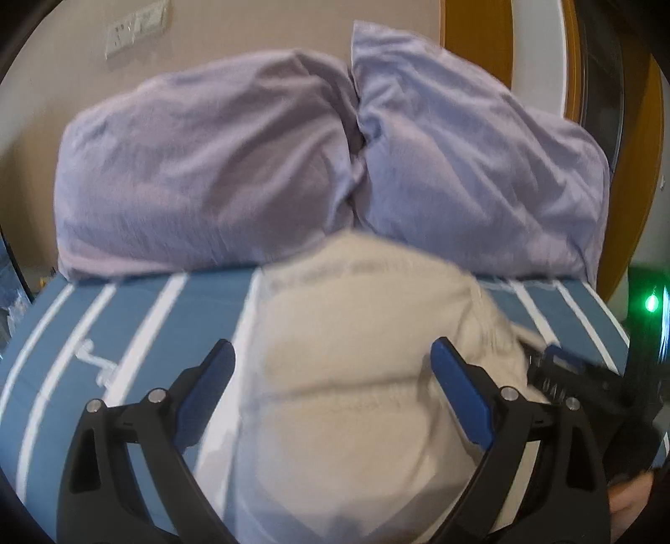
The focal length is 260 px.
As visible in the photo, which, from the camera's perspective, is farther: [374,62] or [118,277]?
[118,277]

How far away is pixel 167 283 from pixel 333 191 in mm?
272

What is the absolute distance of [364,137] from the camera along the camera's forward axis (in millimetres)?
337

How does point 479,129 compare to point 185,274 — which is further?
point 185,274

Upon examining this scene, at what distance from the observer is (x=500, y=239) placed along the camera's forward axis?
0.318 m

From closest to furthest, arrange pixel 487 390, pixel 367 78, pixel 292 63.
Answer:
1. pixel 487 390
2. pixel 292 63
3. pixel 367 78

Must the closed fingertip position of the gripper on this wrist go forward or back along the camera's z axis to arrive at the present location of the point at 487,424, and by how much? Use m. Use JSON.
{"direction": "back", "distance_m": 0.072}

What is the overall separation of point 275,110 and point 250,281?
0.748ft

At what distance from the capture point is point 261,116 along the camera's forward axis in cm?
27.1

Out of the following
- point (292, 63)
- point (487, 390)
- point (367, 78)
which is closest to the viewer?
point (487, 390)

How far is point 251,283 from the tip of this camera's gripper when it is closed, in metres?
0.225

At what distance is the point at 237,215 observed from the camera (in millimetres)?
300

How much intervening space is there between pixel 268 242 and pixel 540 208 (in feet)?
1.434

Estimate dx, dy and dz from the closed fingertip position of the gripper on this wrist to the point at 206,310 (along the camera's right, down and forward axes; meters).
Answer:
(-0.154, 0.013, 0.151)

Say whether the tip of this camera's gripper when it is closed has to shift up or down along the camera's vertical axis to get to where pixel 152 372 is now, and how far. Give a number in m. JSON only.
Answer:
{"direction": "down", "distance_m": 0.070}

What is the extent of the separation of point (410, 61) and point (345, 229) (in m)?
0.271

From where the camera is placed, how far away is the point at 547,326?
0.890ft

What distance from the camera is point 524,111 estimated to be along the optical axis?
0.265m

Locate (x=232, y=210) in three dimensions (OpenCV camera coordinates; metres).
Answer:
(-0.126, -0.076, 0.296)

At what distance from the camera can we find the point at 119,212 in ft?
0.859

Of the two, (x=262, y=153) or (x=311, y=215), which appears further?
(x=311, y=215)

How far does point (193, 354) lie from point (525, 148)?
1.655 feet

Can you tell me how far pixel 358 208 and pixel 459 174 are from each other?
5.96 inches

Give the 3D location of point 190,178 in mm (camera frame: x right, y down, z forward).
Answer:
(-178, -115, 268)

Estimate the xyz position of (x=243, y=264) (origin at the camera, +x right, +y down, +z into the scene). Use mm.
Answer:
(-130, -10, 352)

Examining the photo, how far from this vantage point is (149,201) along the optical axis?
0.265 m

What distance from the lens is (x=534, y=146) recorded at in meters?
0.270
